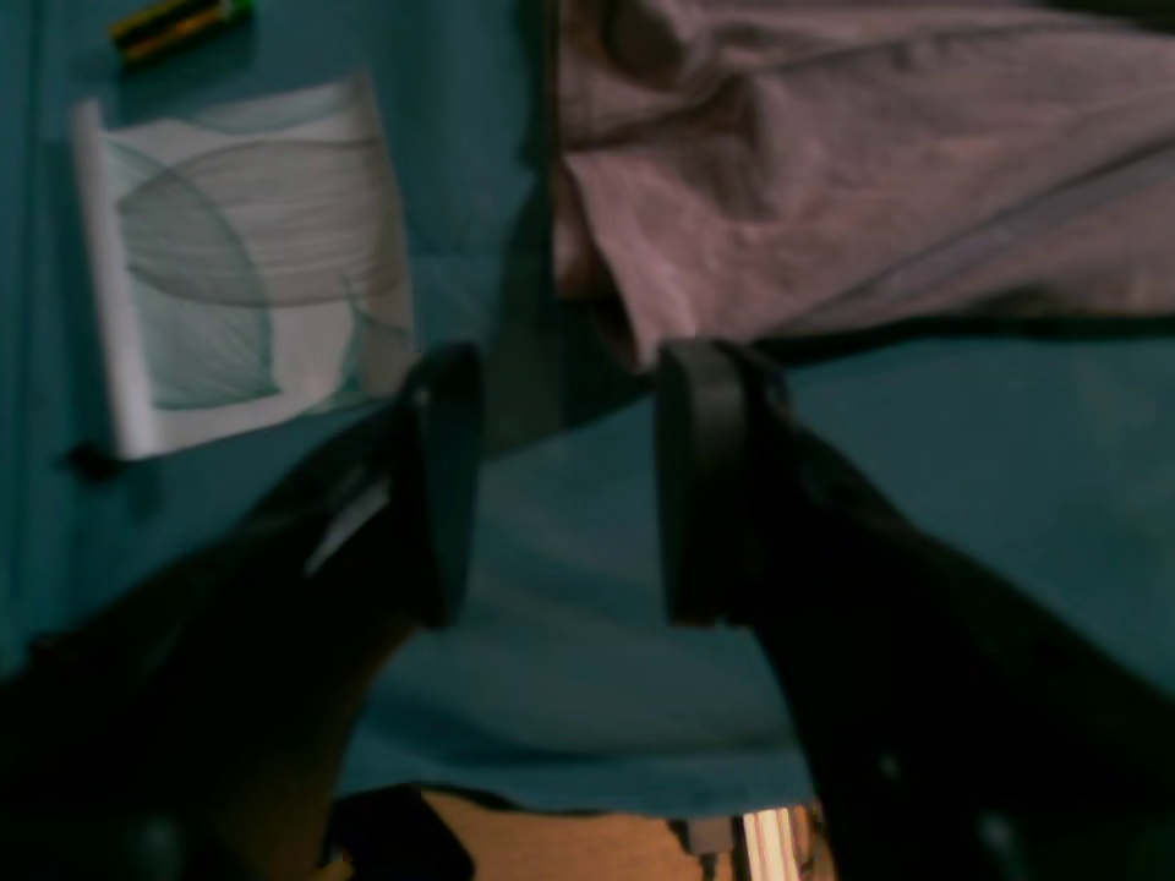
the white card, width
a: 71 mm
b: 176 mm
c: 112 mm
c: 112 mm

